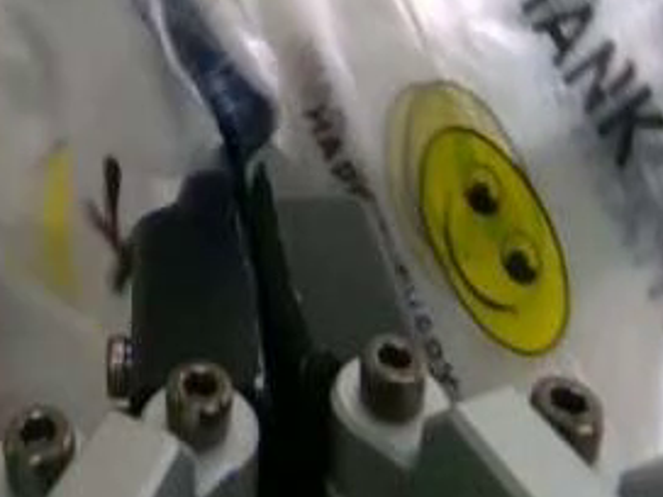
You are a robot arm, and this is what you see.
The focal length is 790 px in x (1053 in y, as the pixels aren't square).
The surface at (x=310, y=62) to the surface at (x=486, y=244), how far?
Approx. 13.4 centimetres.

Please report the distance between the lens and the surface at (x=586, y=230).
Approx. 46.9 centimetres.

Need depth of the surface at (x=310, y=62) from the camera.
Approx. 50.8 centimetres.

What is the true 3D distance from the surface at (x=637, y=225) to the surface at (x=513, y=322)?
Approx. 7.3 centimetres.

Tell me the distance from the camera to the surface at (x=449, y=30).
Approx. 49.3 centimetres.

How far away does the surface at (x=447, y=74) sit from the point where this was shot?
Approx. 49.0 centimetres.

